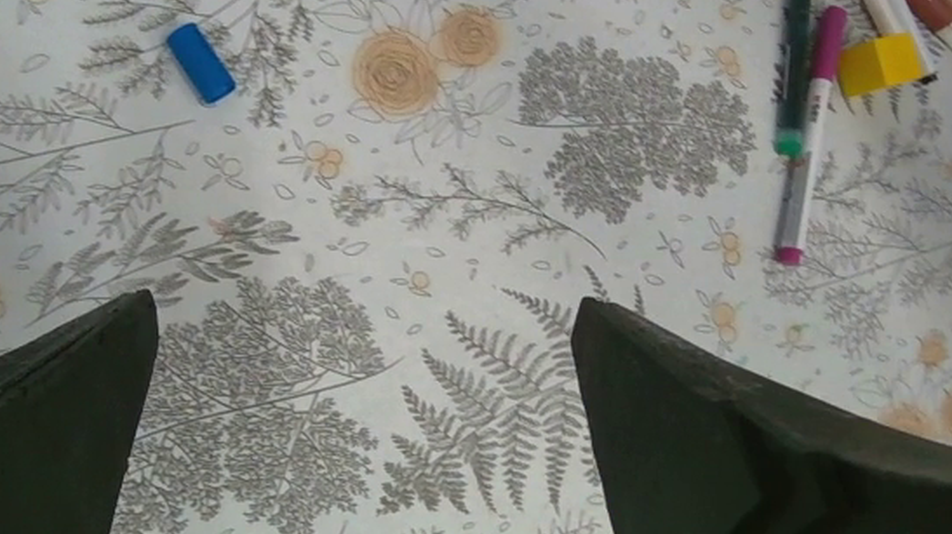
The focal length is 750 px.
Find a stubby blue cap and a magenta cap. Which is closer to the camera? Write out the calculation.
Stubby blue cap: pixel (188, 44), depth ≈ 30.3 cm
Magenta cap: pixel (834, 16), depth ≈ 39.1 cm
Depths: 30.3 < 39.1
Closer to the camera: stubby blue cap
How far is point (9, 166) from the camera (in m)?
0.29
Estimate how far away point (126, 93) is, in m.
0.31
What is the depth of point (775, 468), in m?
0.08
